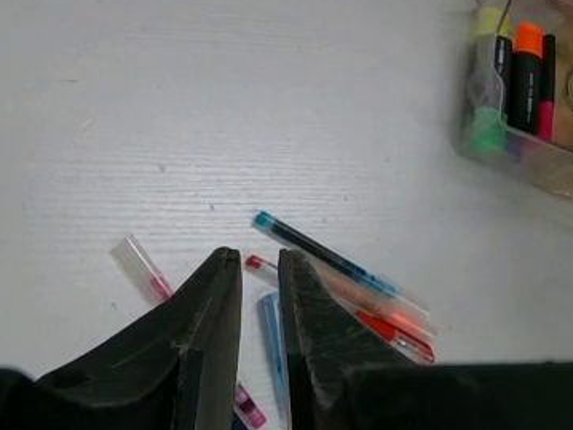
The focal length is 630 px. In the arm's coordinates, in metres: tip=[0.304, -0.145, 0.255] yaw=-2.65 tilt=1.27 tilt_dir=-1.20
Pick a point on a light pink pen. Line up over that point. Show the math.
Light pink pen: pixel (138, 266)
Going straight down, the gripper lands at: (119, 357)
Error right in the image: about 0.006 m
Error up in the image: about 0.054 m
Image right, in the arm's axes = (cos(yaw), sin(yaw)) = (cos(-2.65), sin(-2.65)) = (-0.882, -0.472)
Image up, in the arm's axes = (-sin(yaw), cos(yaw)) = (0.472, -0.882)
Move = error right * image right + error up * image up = 0.006 * (-0.882, -0.472) + 0.054 * (0.472, -0.882) = (0.020, -0.050) m
New position = tip + move = (0.304, -0.145) + (0.020, -0.050) = (0.324, -0.195) m
Length of the move = sqrt(0.020^2 + (-0.050)^2) = 0.054 m
Lined up to begin with (within 0.02 m)? 0.054 >= 0.02, so no
